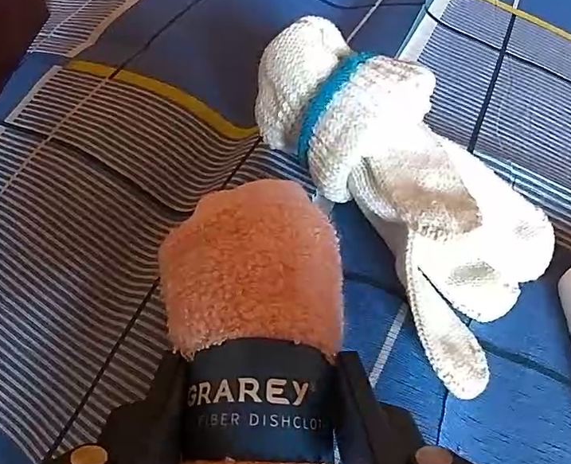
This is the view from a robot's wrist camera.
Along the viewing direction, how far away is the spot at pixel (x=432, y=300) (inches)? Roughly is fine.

5 in

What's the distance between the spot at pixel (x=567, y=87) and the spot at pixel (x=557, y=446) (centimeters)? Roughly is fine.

17 cm

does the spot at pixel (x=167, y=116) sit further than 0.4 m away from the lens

no

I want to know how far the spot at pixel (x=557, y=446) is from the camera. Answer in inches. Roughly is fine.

5 in

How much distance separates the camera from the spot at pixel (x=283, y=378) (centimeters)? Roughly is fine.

10 cm

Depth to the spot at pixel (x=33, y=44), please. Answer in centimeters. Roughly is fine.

25 cm

